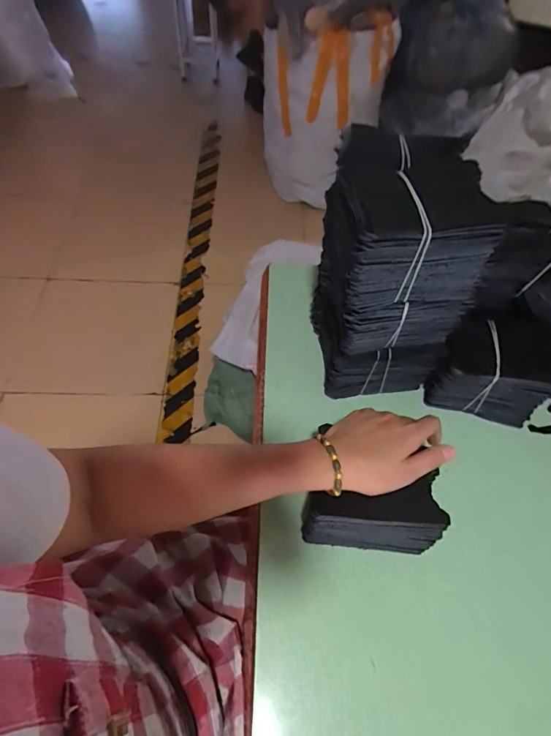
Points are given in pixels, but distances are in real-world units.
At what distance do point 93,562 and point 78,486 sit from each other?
0.446 ft

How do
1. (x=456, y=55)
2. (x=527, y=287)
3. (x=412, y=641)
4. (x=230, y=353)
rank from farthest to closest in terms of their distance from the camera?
1. (x=456, y=55)
2. (x=230, y=353)
3. (x=527, y=287)
4. (x=412, y=641)

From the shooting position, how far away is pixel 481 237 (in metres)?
0.344

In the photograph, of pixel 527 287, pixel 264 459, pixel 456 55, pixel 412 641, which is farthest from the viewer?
pixel 456 55

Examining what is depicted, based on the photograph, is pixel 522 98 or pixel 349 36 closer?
pixel 349 36

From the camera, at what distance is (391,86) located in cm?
164.0

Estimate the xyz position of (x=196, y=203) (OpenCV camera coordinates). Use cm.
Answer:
(-34.8, -72.6, 184.1)

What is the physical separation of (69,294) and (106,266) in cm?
18.0

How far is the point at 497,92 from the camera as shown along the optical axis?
1.813 metres

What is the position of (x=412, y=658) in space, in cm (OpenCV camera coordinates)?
(12.9, 27.3, 39.2)

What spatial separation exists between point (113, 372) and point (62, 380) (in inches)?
6.65

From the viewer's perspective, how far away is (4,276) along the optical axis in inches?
60.05

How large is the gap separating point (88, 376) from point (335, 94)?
1319mm

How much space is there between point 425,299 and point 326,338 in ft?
0.593

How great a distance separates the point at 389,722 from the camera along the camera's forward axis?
1.190 feet

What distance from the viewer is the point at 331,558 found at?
43.0cm

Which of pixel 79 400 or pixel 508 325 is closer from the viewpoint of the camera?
pixel 508 325

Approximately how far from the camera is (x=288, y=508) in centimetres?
44.9

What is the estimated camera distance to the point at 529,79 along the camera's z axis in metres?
1.589

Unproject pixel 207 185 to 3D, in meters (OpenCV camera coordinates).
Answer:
(-0.316, -0.853, 1.945)

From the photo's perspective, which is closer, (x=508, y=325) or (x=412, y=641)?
(x=412, y=641)

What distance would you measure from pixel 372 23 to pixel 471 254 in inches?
57.68

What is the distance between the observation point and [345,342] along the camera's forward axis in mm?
441
